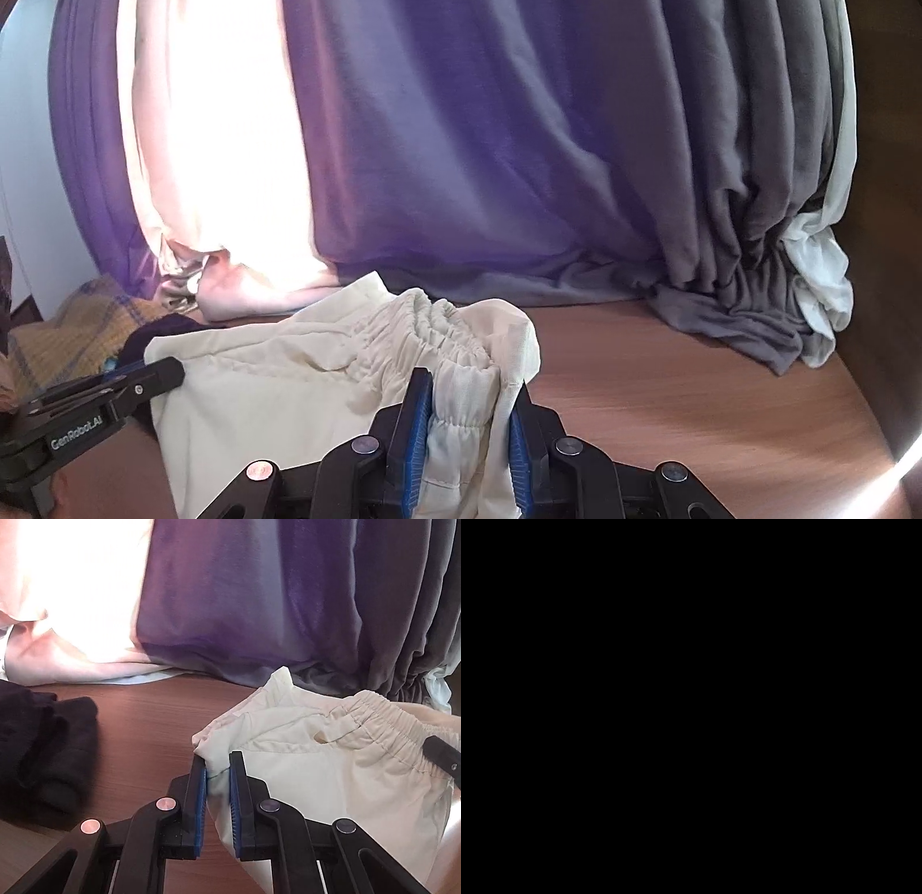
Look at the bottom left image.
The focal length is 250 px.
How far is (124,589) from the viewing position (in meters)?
0.38

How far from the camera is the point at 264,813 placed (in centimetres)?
7.6

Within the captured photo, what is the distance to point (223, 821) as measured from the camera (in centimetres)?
11.2

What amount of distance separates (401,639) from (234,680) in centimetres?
36.1

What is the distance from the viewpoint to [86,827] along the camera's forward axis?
0.06m

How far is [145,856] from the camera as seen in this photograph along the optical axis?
55mm

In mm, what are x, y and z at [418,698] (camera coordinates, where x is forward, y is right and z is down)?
(499, 478, -11)

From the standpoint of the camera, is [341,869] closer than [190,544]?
Yes

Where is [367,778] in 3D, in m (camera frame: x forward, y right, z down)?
(0.171, 0.109, 0.059)

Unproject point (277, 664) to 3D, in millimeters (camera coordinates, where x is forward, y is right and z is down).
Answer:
(529, 102, -91)

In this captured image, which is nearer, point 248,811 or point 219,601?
point 248,811

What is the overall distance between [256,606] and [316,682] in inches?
9.42

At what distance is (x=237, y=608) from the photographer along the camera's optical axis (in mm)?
392

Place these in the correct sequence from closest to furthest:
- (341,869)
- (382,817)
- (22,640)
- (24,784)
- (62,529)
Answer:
(341,869), (382,817), (24,784), (62,529), (22,640)

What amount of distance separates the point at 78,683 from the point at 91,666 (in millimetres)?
44

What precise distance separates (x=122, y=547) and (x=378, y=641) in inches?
20.03

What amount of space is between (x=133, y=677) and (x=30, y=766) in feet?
0.97

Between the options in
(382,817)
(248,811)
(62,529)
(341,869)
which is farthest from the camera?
(62,529)

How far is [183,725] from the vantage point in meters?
0.38

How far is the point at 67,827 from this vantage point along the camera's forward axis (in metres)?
0.21

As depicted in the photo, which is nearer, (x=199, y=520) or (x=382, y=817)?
(x=382, y=817)

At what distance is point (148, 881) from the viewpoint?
0.05m

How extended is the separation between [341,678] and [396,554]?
320 mm
